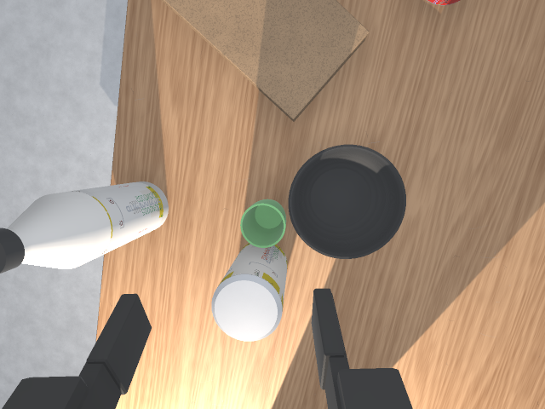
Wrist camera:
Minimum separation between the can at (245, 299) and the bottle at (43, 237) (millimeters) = 108
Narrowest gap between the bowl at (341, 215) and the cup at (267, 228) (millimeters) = 5
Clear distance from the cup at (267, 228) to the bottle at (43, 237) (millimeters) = 109
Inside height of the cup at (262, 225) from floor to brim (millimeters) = 61
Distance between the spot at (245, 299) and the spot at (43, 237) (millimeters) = 164
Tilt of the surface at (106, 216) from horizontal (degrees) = 90
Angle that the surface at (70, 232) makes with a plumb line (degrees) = 27
